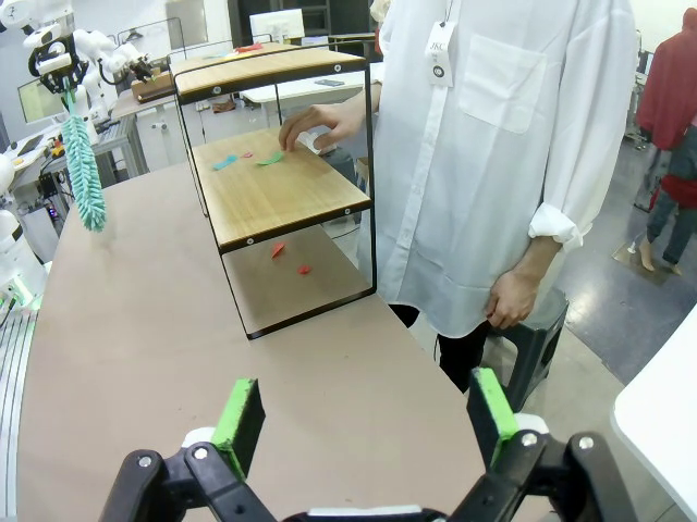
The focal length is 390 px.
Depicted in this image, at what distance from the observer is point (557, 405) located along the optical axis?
4.220 ft

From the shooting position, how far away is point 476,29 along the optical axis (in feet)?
1.419

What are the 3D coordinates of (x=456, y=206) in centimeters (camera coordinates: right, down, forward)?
(16.2, -9.8, 57.1)

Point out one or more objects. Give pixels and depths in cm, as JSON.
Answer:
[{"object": "grey stool", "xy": [534, 326], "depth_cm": 107.6}]

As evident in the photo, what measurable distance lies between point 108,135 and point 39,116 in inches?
40.62

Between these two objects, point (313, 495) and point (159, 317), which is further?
point (159, 317)

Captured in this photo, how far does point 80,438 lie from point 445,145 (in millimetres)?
659

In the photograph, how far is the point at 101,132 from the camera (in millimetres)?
2229

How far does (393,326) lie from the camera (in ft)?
1.791

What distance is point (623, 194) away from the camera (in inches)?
100.82

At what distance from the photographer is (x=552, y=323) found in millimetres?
1083

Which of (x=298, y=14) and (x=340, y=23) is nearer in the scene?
(x=298, y=14)

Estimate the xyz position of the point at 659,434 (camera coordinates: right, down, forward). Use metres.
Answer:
(0.392, 0.207, 0.353)

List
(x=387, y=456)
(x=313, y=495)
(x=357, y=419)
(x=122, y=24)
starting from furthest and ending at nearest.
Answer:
1. (x=122, y=24)
2. (x=357, y=419)
3. (x=387, y=456)
4. (x=313, y=495)

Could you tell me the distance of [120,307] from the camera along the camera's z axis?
23.84 inches

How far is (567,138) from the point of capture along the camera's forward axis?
0.439 m

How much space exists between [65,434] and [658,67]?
2474mm

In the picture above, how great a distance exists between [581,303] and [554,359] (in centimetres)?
42.4
